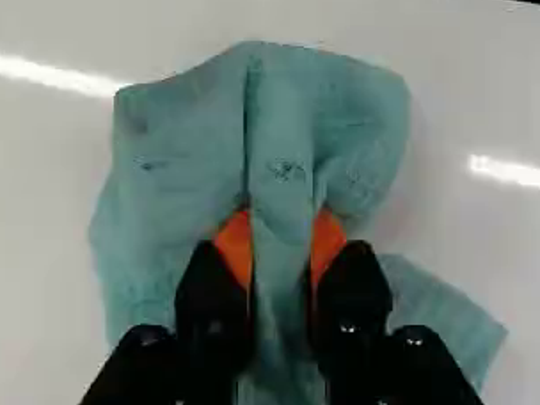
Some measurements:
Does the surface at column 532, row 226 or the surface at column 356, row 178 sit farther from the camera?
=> surface at column 532, row 226
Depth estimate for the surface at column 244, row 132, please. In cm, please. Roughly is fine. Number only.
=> 17
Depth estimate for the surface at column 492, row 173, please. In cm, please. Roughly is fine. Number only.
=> 22
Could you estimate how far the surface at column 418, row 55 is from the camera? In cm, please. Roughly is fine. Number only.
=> 23
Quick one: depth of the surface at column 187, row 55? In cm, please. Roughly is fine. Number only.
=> 23
